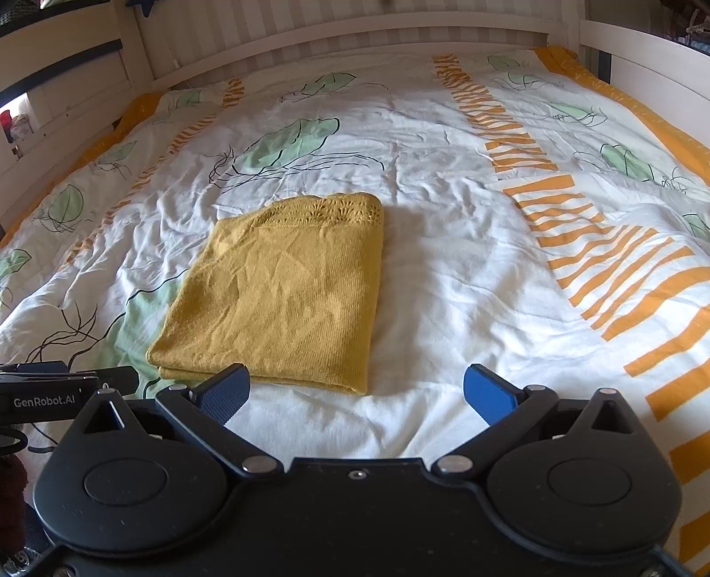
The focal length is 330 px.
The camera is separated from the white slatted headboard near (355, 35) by one thousand seven millimetres.
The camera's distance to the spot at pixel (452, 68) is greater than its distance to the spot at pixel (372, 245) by six hundred millimetres.
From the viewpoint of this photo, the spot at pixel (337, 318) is two hundred thirty-nine millimetres away.
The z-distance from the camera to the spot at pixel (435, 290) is two hundred sixty-seven millimetres.
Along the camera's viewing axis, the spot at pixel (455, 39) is nine hundred seventy-three millimetres out.
